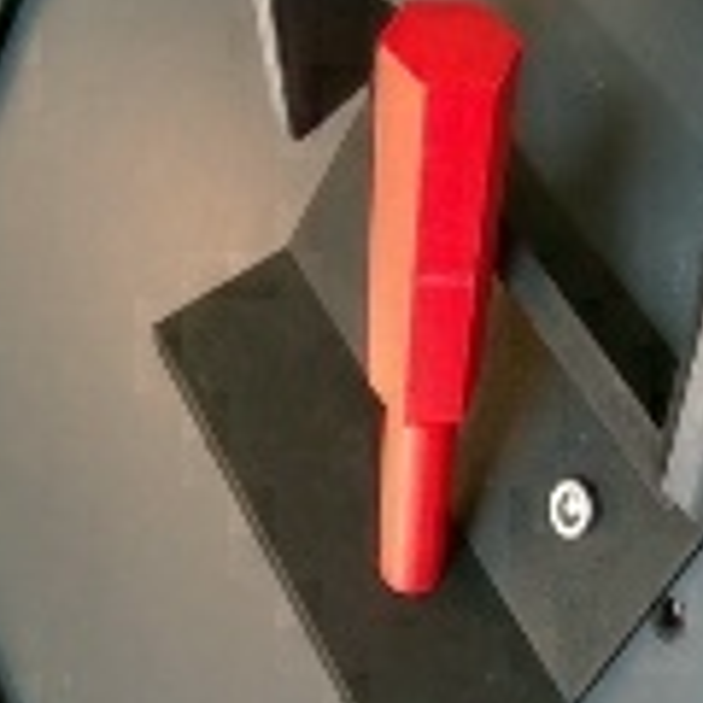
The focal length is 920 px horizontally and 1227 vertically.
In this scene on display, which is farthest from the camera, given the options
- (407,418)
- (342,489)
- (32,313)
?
(32,313)

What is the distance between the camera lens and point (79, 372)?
1.044ft

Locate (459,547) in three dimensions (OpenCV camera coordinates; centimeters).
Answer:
(2.6, 3.5, 21.4)

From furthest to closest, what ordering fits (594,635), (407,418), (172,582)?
1. (172,582)
2. (594,635)
3. (407,418)

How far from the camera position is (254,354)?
23.7 cm

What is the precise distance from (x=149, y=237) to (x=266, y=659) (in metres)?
0.107

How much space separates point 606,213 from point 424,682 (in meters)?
0.089

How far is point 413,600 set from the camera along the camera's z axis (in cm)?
20.7

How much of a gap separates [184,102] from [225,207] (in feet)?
0.104

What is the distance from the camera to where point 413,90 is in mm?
139

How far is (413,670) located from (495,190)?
89mm

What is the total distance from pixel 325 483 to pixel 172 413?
85 mm

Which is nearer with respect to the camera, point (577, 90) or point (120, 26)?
point (577, 90)

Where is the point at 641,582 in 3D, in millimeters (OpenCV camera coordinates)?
(62, 37, 188)

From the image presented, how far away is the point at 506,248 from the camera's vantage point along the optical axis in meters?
0.166

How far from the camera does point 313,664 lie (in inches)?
9.89

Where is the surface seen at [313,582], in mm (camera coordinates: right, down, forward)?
(-8, 40, 208)

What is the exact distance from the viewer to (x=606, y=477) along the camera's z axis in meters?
0.194

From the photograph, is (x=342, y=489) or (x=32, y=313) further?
(x=32, y=313)

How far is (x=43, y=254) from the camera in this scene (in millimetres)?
332

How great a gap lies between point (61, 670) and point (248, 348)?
5.38 inches

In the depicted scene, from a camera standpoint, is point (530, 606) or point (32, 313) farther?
point (32, 313)

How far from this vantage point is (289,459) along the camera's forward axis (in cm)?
22.3
